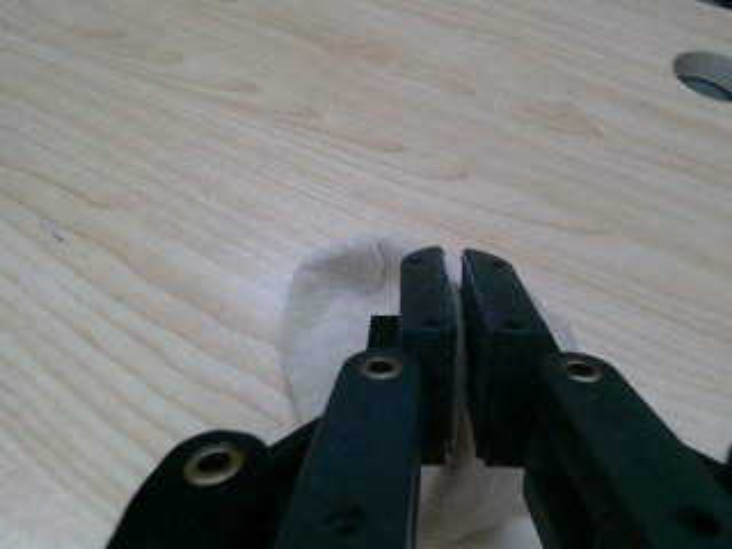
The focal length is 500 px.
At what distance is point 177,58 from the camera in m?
0.273

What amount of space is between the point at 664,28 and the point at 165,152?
298mm

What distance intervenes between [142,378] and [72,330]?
3.4 cm

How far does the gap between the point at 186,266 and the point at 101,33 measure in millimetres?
177

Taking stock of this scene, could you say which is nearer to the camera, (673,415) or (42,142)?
(673,415)

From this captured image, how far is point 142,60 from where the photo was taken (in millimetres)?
272

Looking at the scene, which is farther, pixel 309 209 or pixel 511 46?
pixel 511 46

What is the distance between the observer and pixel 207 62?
27.0cm

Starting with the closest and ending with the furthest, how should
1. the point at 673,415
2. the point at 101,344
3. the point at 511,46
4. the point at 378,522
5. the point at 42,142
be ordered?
the point at 378,522 < the point at 673,415 < the point at 101,344 < the point at 42,142 < the point at 511,46

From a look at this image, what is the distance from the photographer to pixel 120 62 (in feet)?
0.889

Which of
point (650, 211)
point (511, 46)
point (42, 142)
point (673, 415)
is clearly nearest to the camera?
point (673, 415)

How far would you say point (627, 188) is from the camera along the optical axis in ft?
0.705

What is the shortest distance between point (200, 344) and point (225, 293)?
2.1cm

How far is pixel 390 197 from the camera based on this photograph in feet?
0.700

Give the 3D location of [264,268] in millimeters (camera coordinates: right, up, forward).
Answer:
(-38, 2, 193)

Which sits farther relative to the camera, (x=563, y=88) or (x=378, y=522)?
(x=563, y=88)

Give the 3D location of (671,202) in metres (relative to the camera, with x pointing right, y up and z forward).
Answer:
(0.136, 0.032, 0.210)

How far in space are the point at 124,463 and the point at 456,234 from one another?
13.9 cm

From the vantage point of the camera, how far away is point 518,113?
0.245 meters

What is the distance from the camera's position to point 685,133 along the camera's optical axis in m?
0.236

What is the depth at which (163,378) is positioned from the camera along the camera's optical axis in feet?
0.555

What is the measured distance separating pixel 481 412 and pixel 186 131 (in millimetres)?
211

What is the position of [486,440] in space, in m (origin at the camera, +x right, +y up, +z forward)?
(0.019, -0.026, 0.077)
